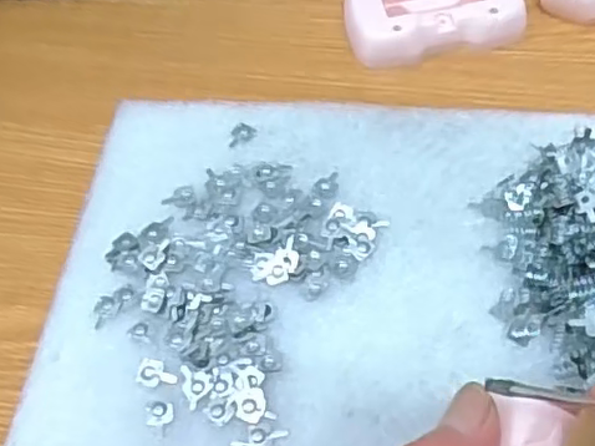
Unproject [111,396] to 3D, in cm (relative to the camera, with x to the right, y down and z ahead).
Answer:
(-6.8, 6.4, 27.0)

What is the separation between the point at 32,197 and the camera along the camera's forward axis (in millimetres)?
346

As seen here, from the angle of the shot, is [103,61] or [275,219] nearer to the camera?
[275,219]

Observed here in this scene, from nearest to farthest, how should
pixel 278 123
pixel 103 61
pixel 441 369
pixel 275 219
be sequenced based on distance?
pixel 441 369 < pixel 275 219 < pixel 278 123 < pixel 103 61

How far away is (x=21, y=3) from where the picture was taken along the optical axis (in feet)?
1.351

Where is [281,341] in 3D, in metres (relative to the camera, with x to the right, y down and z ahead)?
(-0.006, 0.045, 0.277)

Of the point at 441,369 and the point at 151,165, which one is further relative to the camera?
the point at 151,165

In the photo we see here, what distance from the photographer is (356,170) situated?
31.9 centimetres

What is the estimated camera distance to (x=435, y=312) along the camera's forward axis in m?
0.280

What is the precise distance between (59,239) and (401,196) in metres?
0.154

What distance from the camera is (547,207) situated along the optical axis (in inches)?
11.16

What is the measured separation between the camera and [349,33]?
37.3 cm

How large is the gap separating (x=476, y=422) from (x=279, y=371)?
10.0 cm

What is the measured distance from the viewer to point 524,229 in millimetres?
282

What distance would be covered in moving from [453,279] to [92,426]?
0.481 feet

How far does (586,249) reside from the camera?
269 millimetres

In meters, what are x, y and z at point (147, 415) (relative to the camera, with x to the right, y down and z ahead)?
(-0.054, 0.070, 0.265)

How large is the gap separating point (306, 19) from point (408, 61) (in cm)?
6.4

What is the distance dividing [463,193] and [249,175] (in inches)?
3.66

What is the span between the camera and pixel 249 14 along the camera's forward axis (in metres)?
0.398

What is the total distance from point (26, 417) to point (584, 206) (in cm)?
22.5

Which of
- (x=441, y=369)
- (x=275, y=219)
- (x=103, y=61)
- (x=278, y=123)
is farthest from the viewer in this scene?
(x=103, y=61)

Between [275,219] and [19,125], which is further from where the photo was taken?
[19,125]
